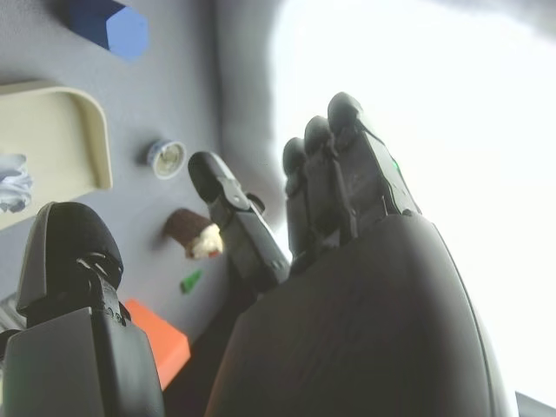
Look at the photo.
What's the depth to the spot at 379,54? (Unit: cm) It's about 22.0 centimeters away.
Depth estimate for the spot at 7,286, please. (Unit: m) It's 0.207 meters away.
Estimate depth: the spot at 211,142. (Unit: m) The spot at 211,142 sits about 0.375 meters away.
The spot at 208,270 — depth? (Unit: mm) Its depth is about 585 millimeters.
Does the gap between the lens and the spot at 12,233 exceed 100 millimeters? Yes
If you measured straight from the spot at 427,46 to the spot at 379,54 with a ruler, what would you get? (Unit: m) My estimate is 0.037 meters.
